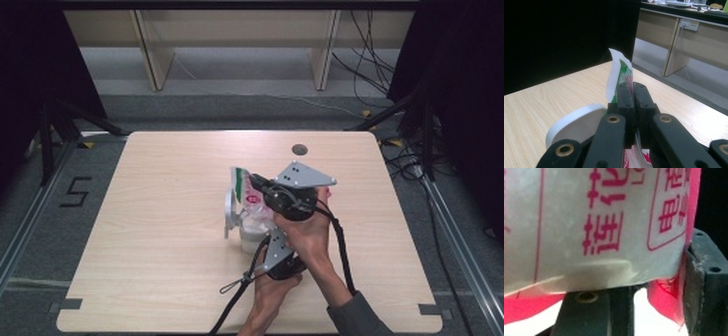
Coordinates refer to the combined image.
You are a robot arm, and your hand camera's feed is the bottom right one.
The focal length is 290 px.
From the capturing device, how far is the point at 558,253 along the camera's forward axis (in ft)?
0.217

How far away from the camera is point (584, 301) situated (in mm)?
74

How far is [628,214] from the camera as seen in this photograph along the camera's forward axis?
66 millimetres

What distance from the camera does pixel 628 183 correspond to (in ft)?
0.204

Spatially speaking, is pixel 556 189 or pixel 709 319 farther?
pixel 709 319

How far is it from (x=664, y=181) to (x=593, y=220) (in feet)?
0.063

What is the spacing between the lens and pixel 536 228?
2.40 inches

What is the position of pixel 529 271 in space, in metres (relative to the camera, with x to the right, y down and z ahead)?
(-0.019, 0.004, 0.067)

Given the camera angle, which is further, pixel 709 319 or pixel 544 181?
pixel 709 319

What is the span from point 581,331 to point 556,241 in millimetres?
20

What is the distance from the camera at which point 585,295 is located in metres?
0.076

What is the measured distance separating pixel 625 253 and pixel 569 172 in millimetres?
25

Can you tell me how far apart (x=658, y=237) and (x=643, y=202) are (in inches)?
0.45

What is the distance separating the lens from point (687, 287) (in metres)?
0.085

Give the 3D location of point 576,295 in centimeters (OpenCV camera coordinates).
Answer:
(-1.0, 1.1, 7.5)

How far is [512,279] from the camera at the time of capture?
6.7 cm

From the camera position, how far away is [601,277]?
7.4cm

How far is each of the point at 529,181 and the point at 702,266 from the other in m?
0.048

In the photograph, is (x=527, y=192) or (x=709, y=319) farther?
(x=709, y=319)

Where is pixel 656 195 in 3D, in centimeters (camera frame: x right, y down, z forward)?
(1.0, -1.4, 6.7)

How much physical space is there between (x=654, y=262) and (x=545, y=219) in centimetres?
3.2
